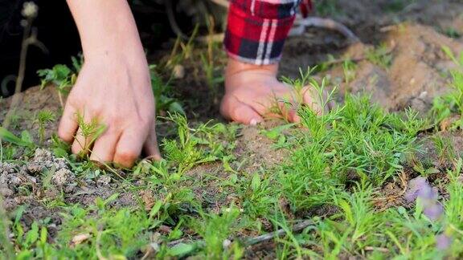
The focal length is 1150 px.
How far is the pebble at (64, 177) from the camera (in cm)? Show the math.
Edges: (52, 177), (74, 177)
True size ≈ 2.0 cm
Apparent size = 74 - 52 = 22 px
Distance from the camera = focal length × true size / apparent size = 1150 × 2.0 / 22 = 104.5 cm
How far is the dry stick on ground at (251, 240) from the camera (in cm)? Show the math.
Edges: (169, 244), (315, 221)
True size ≈ 12.2 cm
Apparent size = √((315 - 169)² + (244 - 221)²) = 148 px
Distance from the camera = focal length × true size / apparent size = 1150 × 12.2 / 148 = 94.8 cm
